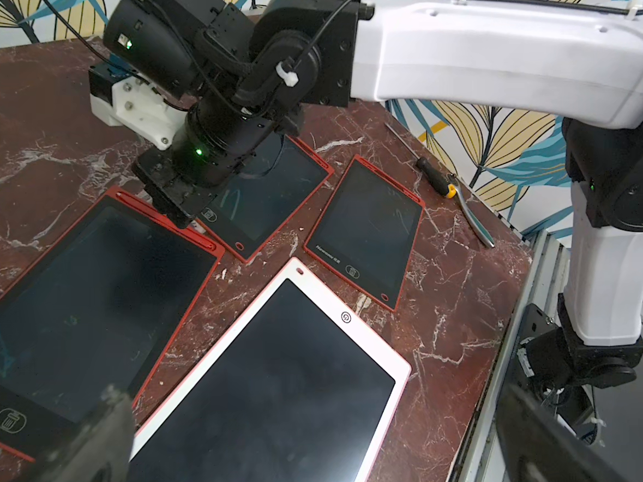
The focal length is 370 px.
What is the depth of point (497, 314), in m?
0.553
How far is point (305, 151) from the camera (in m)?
0.584
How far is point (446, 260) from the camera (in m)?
0.574
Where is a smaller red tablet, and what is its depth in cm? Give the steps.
Pixel: (80, 329)
Edge pixels: (19, 277), (135, 394)
Span in pixels = √((135 - 19)² + (394 - 277)²) = 165 px
Physical span ≈ 14.3 cm
Distance from the camera = focal length × physical span / span in pixels = 370 × 14.3 / 165 = 32.1 cm
